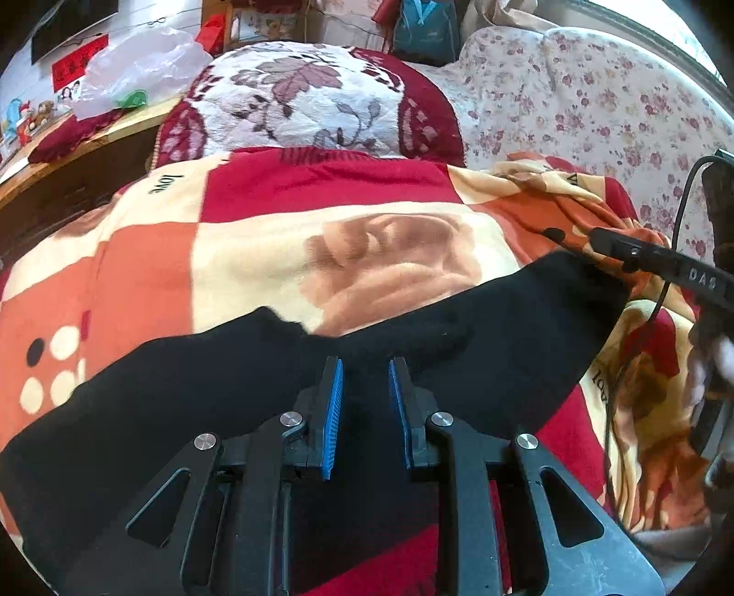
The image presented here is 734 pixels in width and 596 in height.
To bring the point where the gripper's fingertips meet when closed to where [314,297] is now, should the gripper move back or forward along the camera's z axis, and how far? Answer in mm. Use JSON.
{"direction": "forward", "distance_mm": 65}

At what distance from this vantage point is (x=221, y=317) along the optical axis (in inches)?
6.55

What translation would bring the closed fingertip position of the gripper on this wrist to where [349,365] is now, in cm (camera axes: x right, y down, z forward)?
(-0.7, 0.0, 1.6)

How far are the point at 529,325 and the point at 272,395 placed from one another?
0.623 feet

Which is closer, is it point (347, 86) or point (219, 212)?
point (219, 212)

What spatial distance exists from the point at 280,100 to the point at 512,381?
42.7cm

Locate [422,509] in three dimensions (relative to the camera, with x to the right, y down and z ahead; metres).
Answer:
(0.028, 0.100, 0.105)

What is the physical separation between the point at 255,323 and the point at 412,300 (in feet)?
0.378

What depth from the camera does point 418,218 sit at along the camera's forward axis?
0.252 m

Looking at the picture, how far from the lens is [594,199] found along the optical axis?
10.66 inches

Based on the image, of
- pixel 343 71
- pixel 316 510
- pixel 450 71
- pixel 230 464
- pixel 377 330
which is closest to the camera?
pixel 230 464

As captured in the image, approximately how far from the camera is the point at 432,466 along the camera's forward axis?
65 millimetres

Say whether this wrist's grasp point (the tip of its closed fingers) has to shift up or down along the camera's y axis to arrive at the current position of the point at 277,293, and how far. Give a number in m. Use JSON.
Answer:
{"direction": "up", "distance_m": 0.039}

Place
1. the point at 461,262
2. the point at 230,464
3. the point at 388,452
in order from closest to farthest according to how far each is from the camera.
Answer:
the point at 230,464, the point at 388,452, the point at 461,262

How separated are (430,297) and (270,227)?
0.460 ft

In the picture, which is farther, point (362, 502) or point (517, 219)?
point (517, 219)

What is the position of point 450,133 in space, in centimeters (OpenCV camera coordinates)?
(15.3, -29.3, 41.8)

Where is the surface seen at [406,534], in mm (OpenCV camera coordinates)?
(20, 110, 97)

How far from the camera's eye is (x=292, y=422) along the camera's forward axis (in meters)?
0.077

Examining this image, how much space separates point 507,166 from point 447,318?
353mm

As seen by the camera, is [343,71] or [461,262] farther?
[343,71]

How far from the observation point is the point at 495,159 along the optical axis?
0.454 meters

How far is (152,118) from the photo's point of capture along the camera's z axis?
0.353 m

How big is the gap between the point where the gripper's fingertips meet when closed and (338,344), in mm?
30

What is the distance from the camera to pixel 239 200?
0.770 feet

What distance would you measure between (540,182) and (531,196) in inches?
1.04

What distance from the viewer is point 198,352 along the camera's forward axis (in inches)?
5.07
